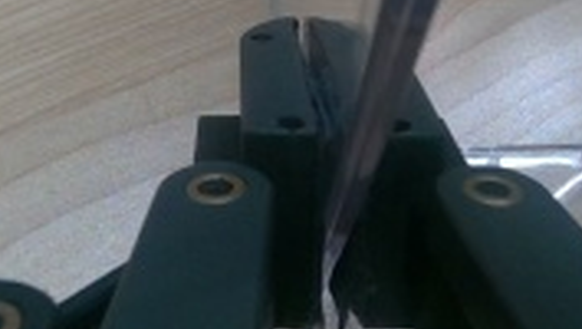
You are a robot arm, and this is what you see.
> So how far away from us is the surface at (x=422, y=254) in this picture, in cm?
About 8.5 centimetres.
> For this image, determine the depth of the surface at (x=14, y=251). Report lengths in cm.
I'd say 16.1 centimetres.
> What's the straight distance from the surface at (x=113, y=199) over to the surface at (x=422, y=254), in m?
It comes to 0.099 metres.
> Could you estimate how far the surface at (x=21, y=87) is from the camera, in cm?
17.6 centimetres or so.
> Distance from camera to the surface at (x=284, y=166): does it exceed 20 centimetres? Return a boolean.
False
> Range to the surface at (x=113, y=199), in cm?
Maybe 16.7 centimetres.
